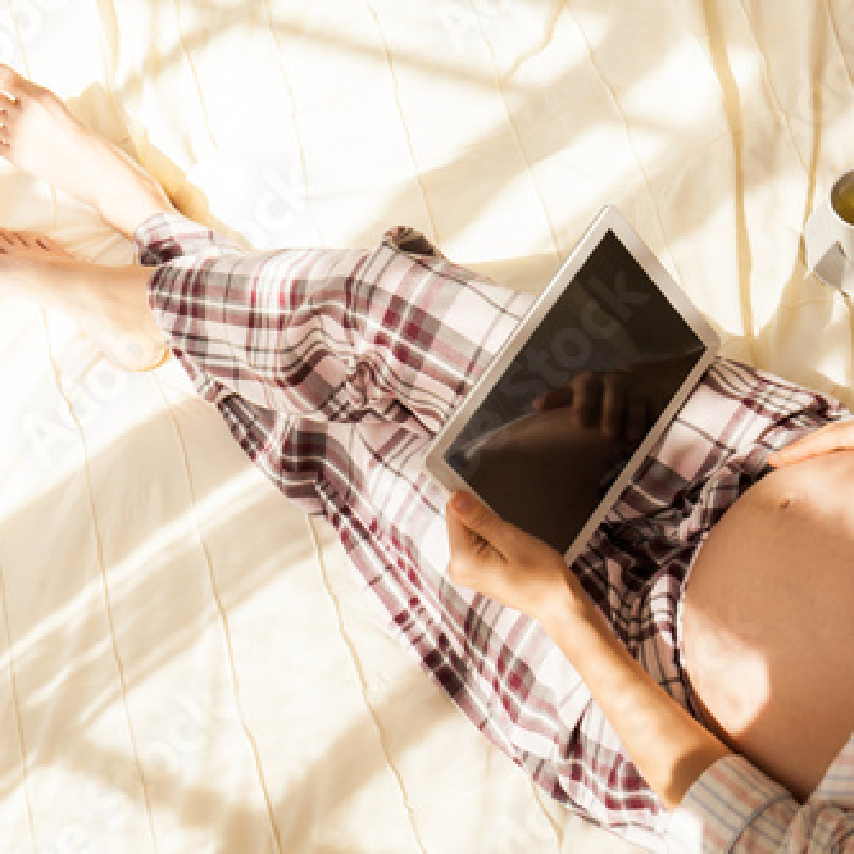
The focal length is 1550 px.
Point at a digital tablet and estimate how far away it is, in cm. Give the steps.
Location: (578, 391)
Edge pixels: (501, 514), (657, 262)
Span in the image = sqrt((657 - 501)^2 + (514 - 262)^2) = 296 px
Real span: about 24.8 cm
Depth = focal length * real span / span in the image = 1550 * 24.8 / 296 = 129.9 cm
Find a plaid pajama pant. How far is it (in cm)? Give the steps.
Location: (362, 470)
Edge pixels: (162, 214), (691, 701)
Span in the image = sqrt((691 - 162)^2 + (701 - 214)^2) = 719 px
Real span: about 64.4 cm
Depth = focal length * real span / span in the image = 1550 * 64.4 / 719 = 138.8 cm
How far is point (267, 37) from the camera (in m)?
1.67
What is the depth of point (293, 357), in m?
1.40
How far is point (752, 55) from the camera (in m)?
1.60
